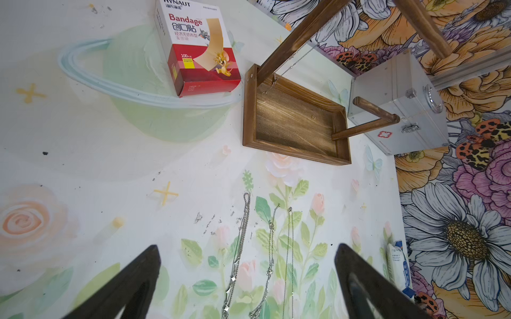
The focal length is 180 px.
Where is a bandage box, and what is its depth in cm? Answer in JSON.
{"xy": [192, 31], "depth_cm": 28.2}
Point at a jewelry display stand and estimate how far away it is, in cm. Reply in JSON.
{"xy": [295, 123], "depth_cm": 43.0}
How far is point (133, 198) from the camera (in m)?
0.240
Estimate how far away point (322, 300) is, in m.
0.375
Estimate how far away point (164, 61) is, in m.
0.296
